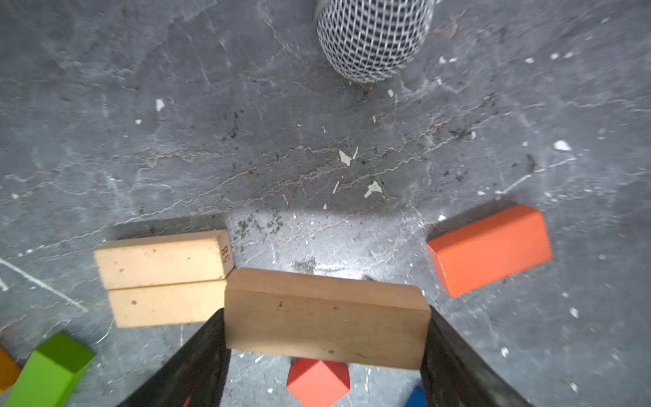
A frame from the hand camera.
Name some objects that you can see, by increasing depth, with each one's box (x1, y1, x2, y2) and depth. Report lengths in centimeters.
1. silver mesh cup: [315, 0, 434, 83], 8.7 cm
2. orange block: [428, 205, 552, 296], 12.7 cm
3. orange block: [287, 358, 350, 407], 14.6 cm

